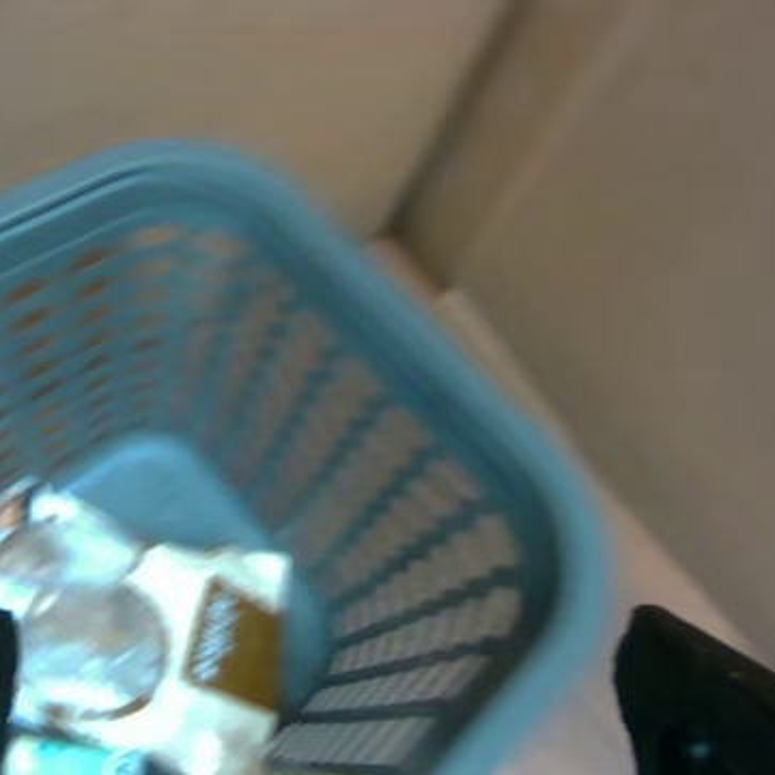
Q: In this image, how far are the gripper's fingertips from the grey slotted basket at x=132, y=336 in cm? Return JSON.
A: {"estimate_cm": 34.3}
